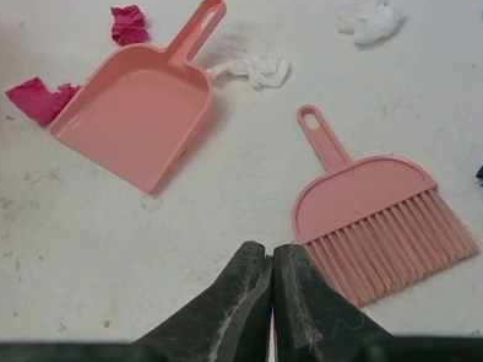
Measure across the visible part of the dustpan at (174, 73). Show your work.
Actual span ≈ 18.9 cm
Endpoints: (98, 164), (222, 18)
Span in the image = √((222 − 98)² + (164 − 18)²) = 192 px
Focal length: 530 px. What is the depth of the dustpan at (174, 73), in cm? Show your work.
Distance from the camera = focal length × actual span ÷ span in the image = 530 × 18.9 ÷ 192 = 52.2 cm
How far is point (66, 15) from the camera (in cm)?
63.8
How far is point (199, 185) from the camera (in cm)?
47.0
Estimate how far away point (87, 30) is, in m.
0.616
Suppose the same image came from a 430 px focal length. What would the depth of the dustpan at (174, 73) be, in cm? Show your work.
Distance from the camera = focal length × actual span ÷ span in the image = 430 × 18.9 ÷ 192 = 42.3 cm
